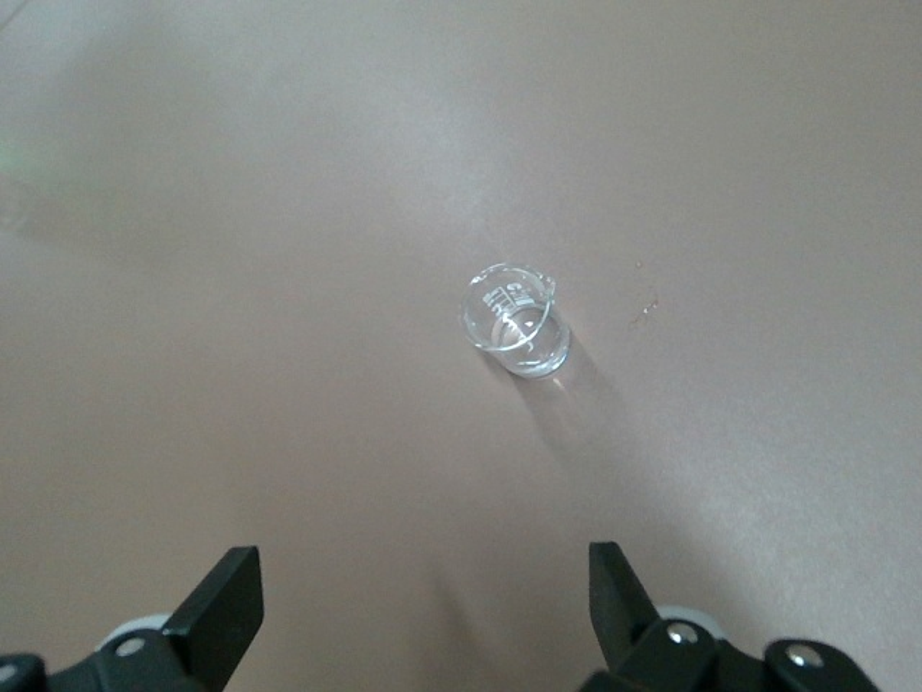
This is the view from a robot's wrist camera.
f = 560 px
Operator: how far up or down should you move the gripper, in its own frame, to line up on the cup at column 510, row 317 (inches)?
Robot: 2.3 up
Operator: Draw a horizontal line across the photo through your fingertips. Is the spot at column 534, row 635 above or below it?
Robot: below
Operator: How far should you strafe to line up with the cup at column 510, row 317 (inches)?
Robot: 1.6 right
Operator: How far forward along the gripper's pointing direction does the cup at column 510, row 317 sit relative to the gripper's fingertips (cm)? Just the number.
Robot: 17.8
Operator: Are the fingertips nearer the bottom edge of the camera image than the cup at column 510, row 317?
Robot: yes
